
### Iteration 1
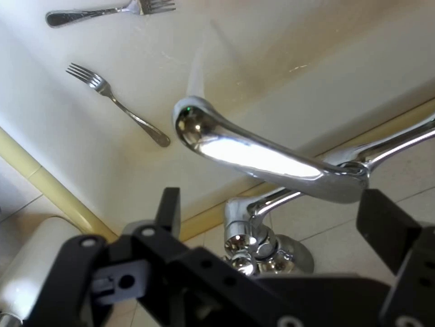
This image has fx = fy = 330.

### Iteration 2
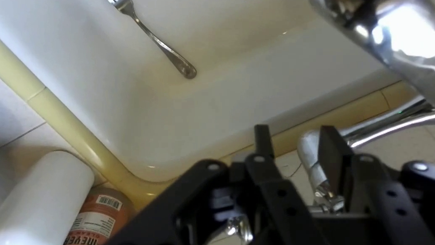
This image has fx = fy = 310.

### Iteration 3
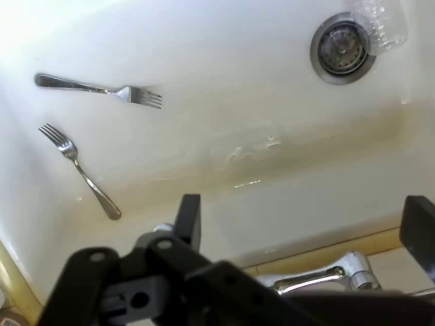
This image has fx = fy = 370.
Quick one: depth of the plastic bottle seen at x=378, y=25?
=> 57.5 cm.
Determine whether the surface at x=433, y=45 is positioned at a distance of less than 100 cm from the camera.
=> Yep.
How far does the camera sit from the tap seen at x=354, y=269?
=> 39.4 cm.
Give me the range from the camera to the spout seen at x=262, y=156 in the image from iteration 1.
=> 20.7 cm.
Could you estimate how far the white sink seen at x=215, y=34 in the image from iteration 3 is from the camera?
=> 59.6 cm.
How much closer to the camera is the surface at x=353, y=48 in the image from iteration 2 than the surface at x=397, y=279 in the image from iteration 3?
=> 9.9 cm.
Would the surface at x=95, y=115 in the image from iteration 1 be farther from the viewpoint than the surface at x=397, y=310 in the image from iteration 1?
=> Yep.
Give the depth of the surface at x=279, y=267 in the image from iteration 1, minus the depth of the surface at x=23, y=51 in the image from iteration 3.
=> -28.5 cm.
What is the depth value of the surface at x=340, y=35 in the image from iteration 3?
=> 59.3 cm.
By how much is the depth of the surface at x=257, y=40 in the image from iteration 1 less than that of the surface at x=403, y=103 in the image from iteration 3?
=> 11.0 cm.
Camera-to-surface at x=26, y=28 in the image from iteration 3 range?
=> 59.5 cm.
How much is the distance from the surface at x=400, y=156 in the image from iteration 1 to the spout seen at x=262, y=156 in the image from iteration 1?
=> 26.3 cm.
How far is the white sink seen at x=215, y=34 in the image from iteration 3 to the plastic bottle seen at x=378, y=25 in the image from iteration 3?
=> 25.2 cm.
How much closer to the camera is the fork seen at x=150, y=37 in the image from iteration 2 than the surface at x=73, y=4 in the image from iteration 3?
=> 9.5 cm.
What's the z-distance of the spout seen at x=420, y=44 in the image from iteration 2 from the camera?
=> 11.1 cm.
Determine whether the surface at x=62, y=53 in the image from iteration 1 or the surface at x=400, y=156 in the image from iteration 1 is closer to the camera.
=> The surface at x=400, y=156 in the image from iteration 1.
